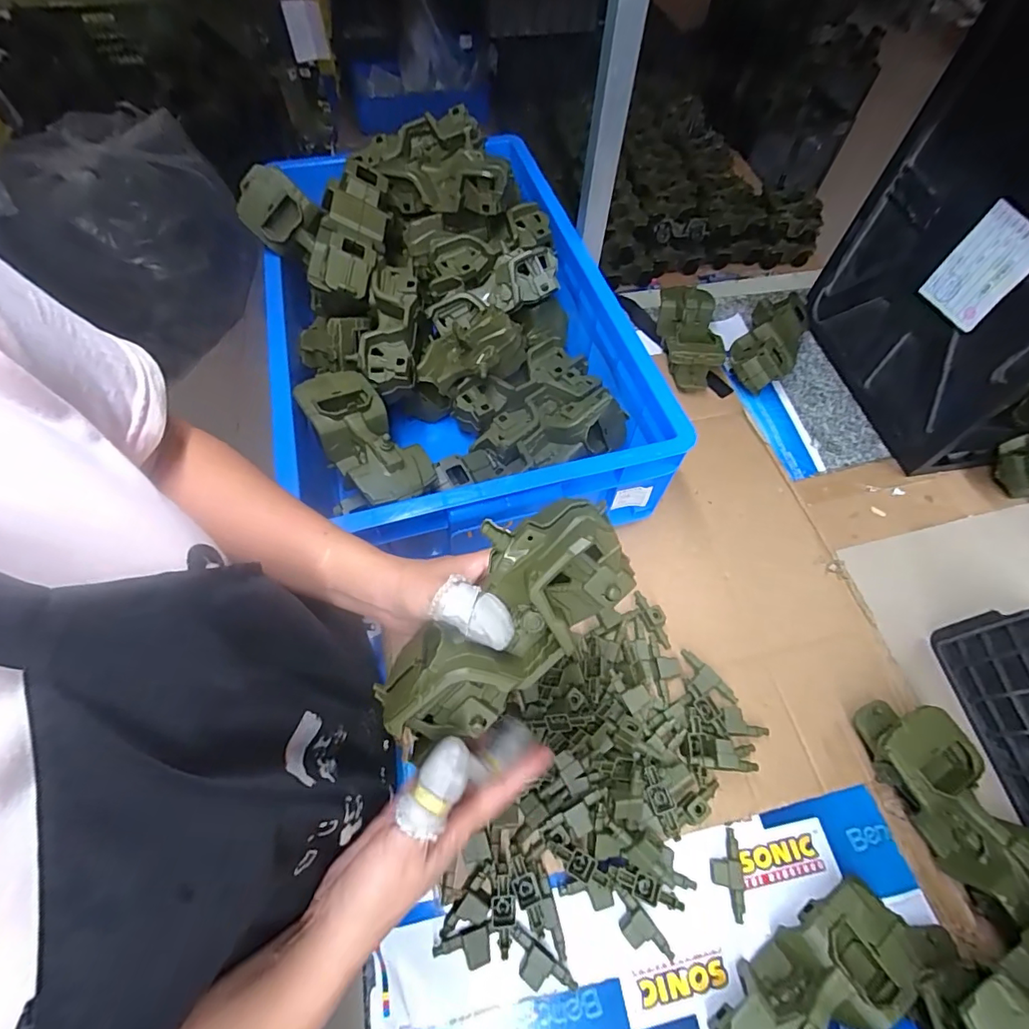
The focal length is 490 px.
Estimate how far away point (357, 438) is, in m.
0.475
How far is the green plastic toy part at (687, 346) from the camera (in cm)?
72.0
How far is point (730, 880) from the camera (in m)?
0.428
